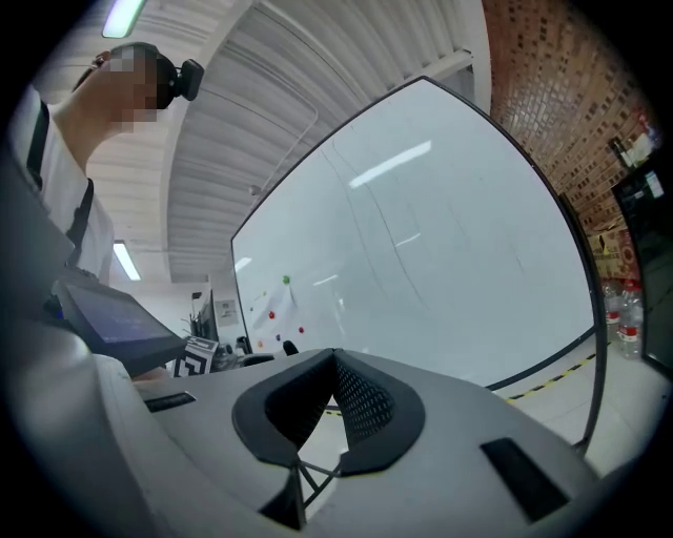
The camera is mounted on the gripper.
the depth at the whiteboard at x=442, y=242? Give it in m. Roughly 0.342 m.
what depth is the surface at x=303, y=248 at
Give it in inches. Around 22.9 in.
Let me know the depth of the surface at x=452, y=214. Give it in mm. It's roughly 329 mm from the lens.
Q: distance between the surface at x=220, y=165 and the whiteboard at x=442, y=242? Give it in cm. 228.4 cm or so.
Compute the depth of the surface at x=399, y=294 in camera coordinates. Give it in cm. Its depth is about 39.1 cm.
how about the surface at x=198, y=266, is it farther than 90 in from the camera yes
